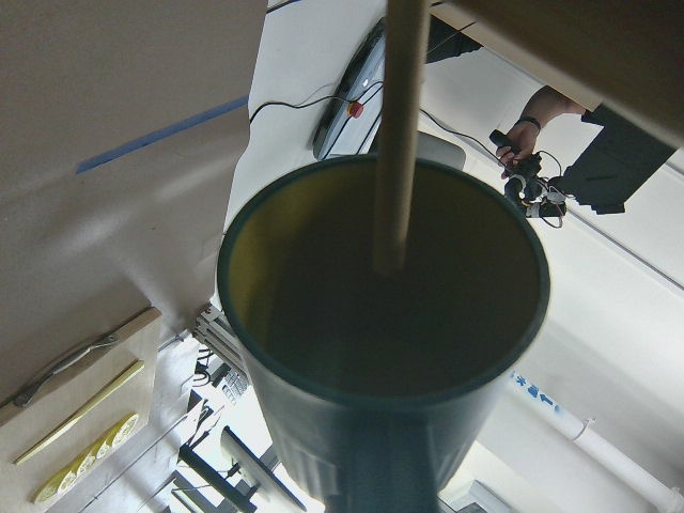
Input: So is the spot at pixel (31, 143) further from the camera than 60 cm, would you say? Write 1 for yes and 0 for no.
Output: 0
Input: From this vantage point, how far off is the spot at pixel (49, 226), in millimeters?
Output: Looks like 389 mm.
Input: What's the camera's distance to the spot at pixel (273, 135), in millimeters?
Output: Somewhere near 826 mm.
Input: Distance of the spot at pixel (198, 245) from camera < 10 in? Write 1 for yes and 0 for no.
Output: 0
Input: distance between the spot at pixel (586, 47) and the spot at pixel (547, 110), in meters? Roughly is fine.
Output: I'd say 1.36 m.
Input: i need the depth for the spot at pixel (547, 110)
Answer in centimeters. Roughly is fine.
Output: Somewhere near 130 cm.
